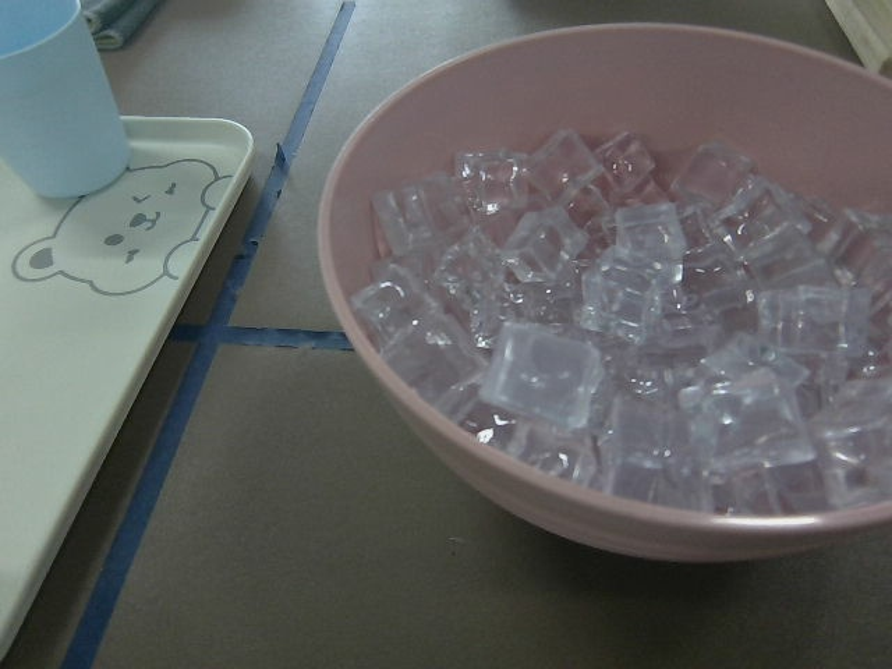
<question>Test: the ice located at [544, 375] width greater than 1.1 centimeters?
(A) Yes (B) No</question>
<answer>(A)</answer>
